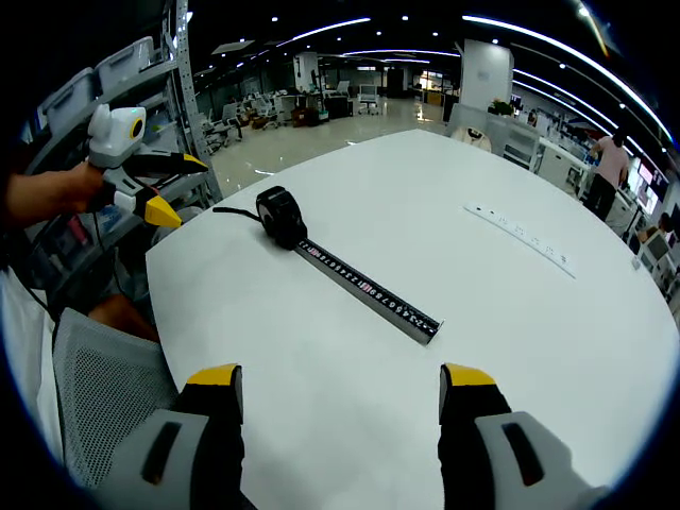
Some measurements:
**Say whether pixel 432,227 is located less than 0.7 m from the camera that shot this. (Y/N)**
Y

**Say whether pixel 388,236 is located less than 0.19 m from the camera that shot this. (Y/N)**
N

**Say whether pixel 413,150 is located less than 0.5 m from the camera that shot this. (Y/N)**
N

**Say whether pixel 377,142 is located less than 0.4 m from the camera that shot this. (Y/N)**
N

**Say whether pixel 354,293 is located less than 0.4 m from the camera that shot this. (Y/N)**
Y

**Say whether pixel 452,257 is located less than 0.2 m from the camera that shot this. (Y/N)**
N

